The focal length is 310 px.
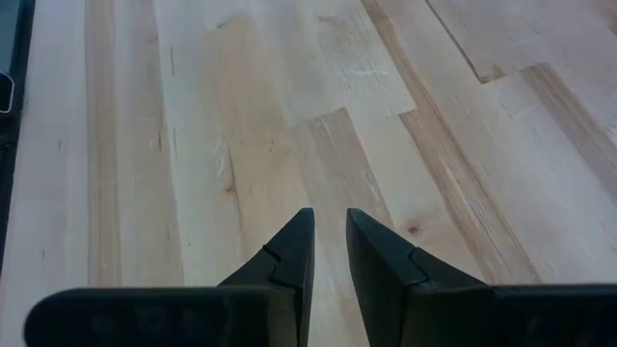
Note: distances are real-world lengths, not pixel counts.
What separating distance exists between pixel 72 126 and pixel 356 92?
0.239 metres

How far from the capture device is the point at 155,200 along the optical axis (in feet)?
0.726

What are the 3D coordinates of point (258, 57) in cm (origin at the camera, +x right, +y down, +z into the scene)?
(-3.9, -9.1, 25.1)

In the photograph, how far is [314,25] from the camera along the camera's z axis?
0.251 metres

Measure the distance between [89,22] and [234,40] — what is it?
172 millimetres

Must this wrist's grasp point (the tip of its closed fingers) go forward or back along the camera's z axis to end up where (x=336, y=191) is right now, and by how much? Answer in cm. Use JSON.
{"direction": "forward", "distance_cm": 8.8}

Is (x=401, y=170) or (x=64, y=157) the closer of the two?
(x=401, y=170)

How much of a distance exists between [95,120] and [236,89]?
4.96 inches

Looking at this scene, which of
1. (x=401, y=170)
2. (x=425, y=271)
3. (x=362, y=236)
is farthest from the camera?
(x=401, y=170)

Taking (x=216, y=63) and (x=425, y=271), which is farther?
(x=216, y=63)

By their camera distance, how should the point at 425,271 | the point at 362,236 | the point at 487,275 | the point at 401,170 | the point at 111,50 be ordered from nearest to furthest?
the point at 425,271 → the point at 362,236 → the point at 487,275 → the point at 401,170 → the point at 111,50

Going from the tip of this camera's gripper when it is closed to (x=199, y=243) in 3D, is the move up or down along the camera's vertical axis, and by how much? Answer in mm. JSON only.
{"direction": "down", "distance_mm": 28}

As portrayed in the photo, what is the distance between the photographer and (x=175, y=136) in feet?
0.781

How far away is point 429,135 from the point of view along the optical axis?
0.651 feet

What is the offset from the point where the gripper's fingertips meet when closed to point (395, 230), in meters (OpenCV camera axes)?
(0.041, 0.016, 0.072)

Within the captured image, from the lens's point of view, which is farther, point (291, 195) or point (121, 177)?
point (121, 177)

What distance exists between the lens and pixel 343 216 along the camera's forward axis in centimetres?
19.1

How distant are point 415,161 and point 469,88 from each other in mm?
64

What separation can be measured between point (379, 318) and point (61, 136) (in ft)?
0.987

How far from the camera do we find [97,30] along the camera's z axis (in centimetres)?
30.6

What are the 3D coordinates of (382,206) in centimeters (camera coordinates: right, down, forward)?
(4.5, 2.1, 18.8)

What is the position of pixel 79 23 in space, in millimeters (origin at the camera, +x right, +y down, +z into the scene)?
(-232, -151, 316)

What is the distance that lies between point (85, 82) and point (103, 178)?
10.7 cm

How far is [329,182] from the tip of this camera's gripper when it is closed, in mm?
92

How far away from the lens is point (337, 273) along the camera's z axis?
0.179m

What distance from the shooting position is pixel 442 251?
6.79 inches

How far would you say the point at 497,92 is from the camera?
199mm
